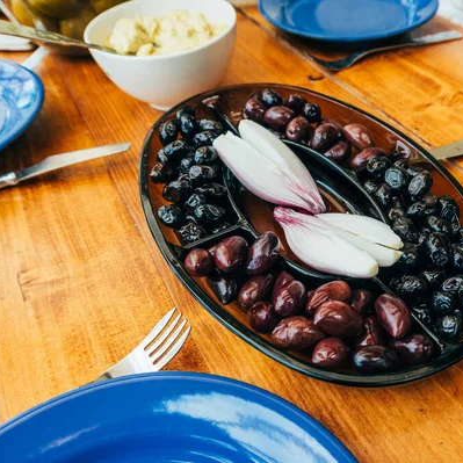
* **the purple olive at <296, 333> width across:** 1.7 cm
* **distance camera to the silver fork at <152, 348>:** 33.7 cm
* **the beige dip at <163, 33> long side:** 10.5 cm
